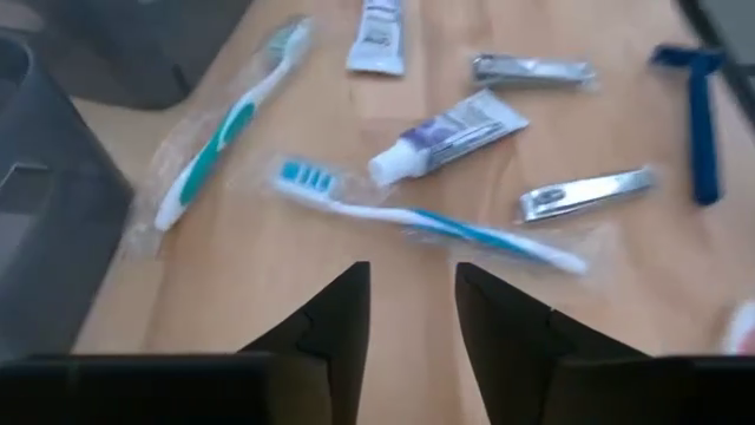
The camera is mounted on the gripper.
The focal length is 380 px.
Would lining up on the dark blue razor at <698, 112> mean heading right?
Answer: Yes.
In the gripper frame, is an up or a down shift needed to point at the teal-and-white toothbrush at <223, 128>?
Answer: It's up.
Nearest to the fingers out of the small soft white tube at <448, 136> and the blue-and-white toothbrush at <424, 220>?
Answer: It's the blue-and-white toothbrush that's closer.
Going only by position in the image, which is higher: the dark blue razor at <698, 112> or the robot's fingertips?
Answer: The dark blue razor at <698, 112> is higher in the image.
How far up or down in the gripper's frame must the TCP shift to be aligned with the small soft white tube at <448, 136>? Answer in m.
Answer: The gripper should go 0.026 meters up.
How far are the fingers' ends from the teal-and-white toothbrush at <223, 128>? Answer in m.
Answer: It's 0.158 meters.
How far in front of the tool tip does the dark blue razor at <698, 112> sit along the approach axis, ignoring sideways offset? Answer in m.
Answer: 0.135 meters.
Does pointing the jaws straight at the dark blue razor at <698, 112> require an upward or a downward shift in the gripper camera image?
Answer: Go up.
